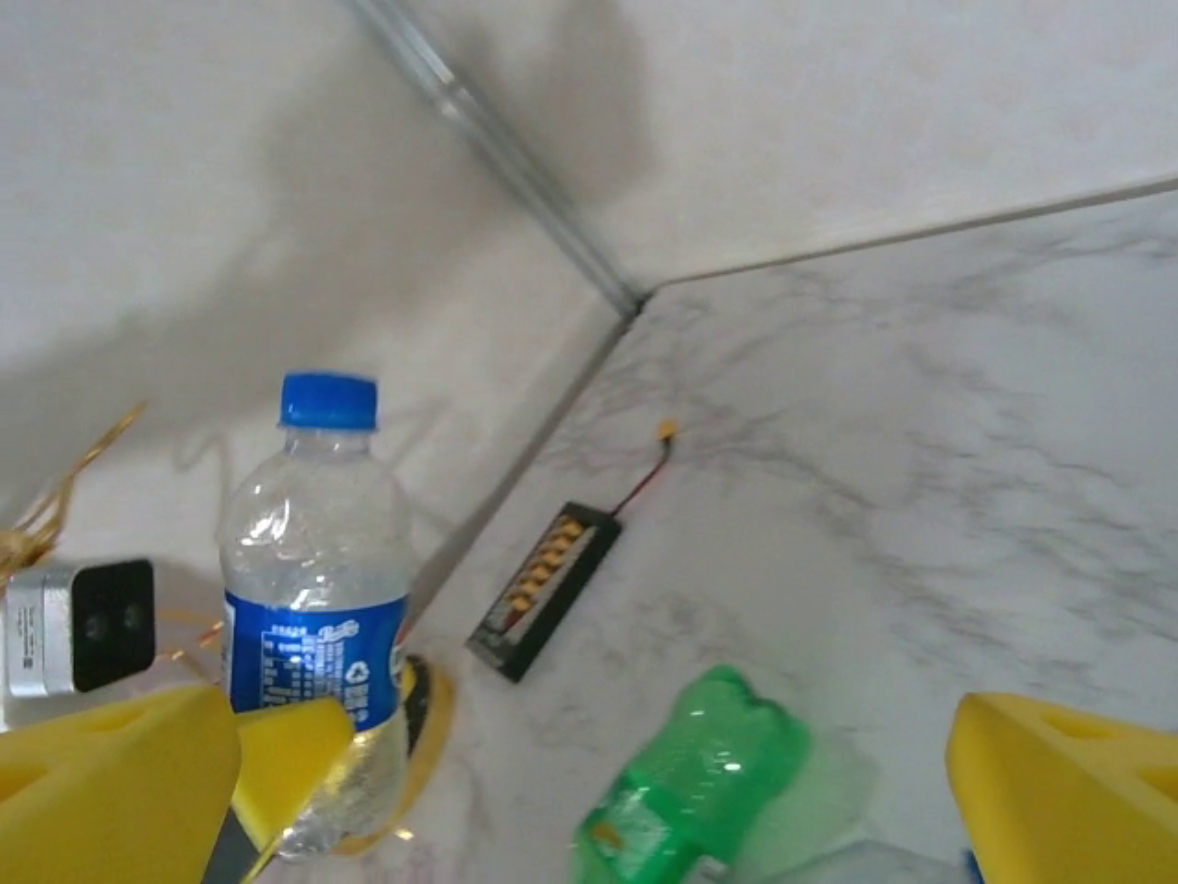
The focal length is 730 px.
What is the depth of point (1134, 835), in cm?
6.3
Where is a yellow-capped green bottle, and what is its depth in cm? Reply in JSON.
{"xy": [672, 820], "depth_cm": 30.0}
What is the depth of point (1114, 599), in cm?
29.3
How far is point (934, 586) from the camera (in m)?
0.351
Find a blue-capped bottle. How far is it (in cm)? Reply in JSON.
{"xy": [317, 553], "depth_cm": 22.1}
